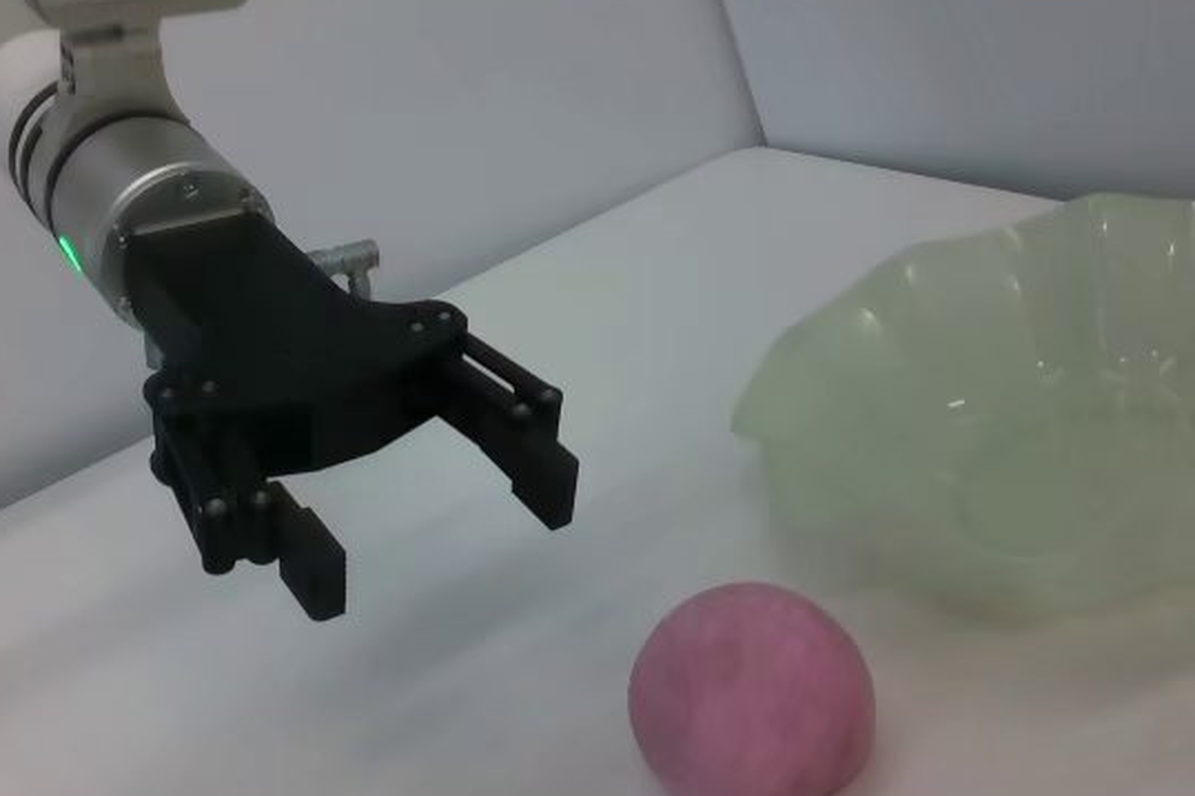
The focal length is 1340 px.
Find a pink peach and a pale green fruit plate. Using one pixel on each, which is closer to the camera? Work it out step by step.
Pink peach: at (752, 701), depth ~ 35.8 cm
Pale green fruit plate: at (985, 431), depth ~ 49.9 cm
Depths: 35.8 < 49.9
Answer: pink peach
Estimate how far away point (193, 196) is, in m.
0.384
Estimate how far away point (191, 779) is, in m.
0.491
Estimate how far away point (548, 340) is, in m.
0.744
